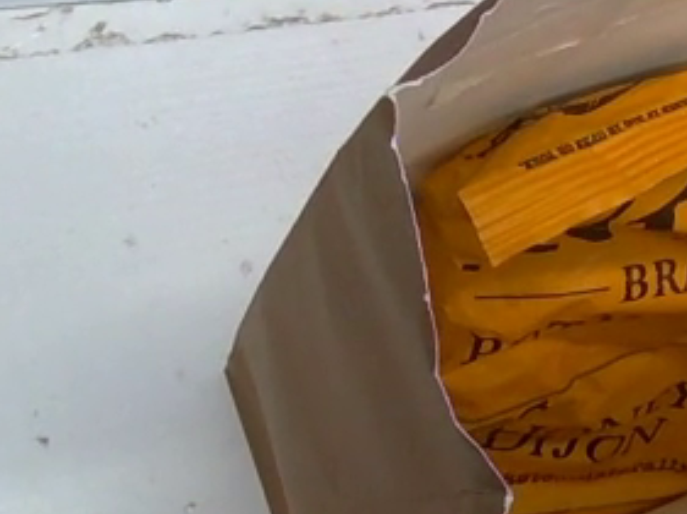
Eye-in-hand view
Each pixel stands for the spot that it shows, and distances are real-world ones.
point [353, 67] distance from point [194, 446]: 6.7in
distant one of point [353, 67], point [617, 187]: point [353, 67]
point [8, 182] distance from point [617, 187]: 10.3in
point [150, 223] depth (from camera): 15.4in
lens-to-point [67, 162] distance: 15.4in
distance camera to point [8, 182]: 15.2in
